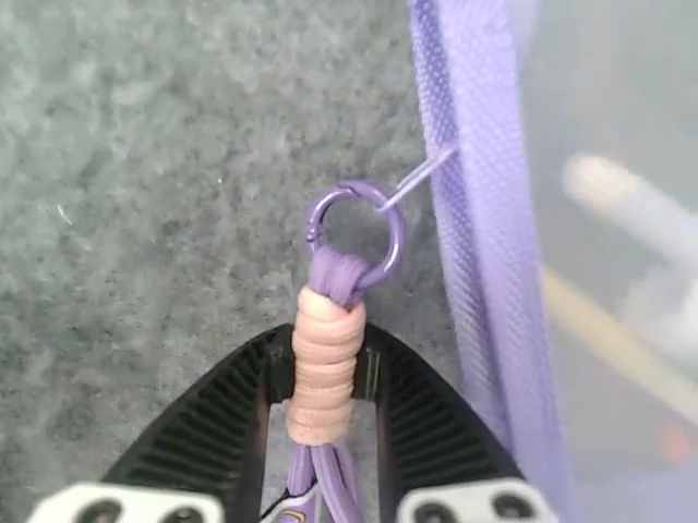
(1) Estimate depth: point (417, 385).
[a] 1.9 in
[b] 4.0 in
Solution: [b] 4.0 in
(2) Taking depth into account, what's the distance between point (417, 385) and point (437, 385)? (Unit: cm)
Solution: 0.4 cm
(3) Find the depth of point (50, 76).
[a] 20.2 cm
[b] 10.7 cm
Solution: [b] 10.7 cm
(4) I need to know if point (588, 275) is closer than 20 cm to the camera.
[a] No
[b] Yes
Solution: [b] Yes
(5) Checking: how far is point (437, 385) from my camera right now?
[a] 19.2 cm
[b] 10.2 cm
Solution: [b] 10.2 cm
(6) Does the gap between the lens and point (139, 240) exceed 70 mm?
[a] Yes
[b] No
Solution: [a] Yes
